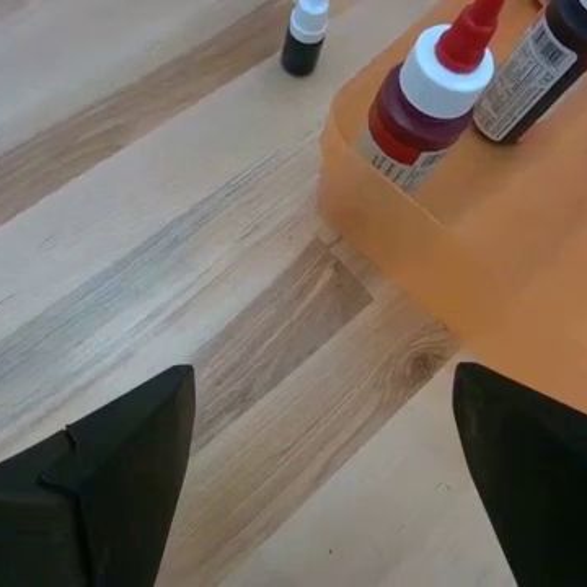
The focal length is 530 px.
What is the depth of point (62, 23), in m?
0.266
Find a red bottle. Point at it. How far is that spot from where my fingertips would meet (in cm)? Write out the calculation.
Where the fingertips would meet: pixel (329, 391), depth ≈ 11.0 cm
Red bottle: pixel (431, 88), depth ≈ 17.1 cm
Forward = object depth - fingertip depth = 17.1 - 11.0 = 6.1 cm
Right of the fingertips ≈ 3.9 cm
Down from the fingertips ≈ -8.7 cm
Distance = sqrt(forward^2 + right^2 + down^2) = sqrt(6.1^2 + 3.9^2 + (-8.7)^2) = 11.3 cm
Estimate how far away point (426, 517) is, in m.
0.224
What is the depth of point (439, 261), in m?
0.218
